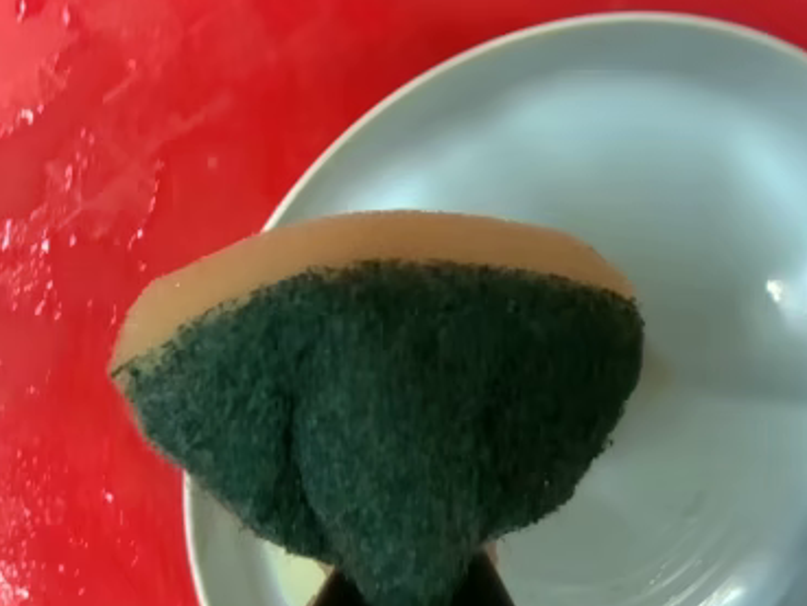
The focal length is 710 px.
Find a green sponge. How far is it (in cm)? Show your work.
Pixel: (386, 401)
Edge pixels: (285, 280), (551, 510)
Apparent span = √((551 − 285)² + (510 − 280)²) = 352 px
Physical span ≈ 3.9 cm
Distance from the camera = focal length × physical span ÷ apparent span = 710 × 3.9 ÷ 352 = 7.9 cm
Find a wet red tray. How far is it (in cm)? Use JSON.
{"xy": [99, 82], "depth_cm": 13.5}
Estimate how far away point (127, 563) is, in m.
0.153
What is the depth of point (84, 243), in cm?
14.0
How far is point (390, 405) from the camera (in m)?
0.074
